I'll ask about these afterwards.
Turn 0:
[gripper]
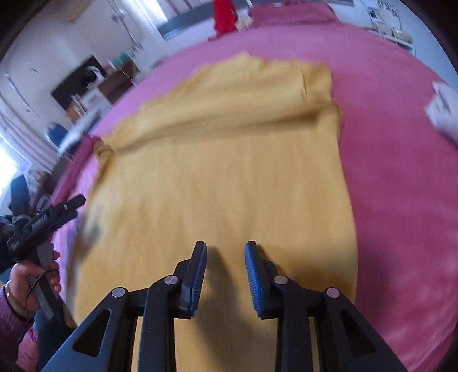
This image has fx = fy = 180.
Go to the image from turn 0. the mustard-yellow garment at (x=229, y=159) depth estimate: 0.166 m.
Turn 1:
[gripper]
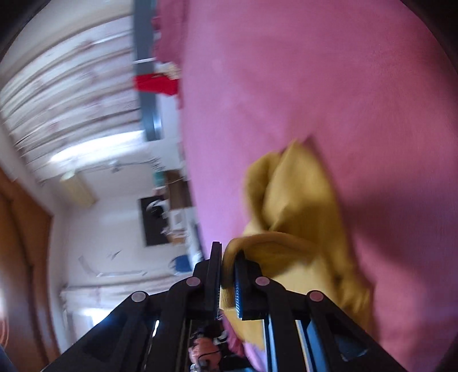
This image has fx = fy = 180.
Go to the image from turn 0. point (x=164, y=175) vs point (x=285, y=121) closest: Point (x=285, y=121).
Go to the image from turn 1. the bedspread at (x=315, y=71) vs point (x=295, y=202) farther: Point (x=295, y=202).
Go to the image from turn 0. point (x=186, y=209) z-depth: 0.156 m.
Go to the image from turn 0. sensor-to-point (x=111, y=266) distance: 0.159 m.
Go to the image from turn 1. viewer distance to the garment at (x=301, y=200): 0.119 m.
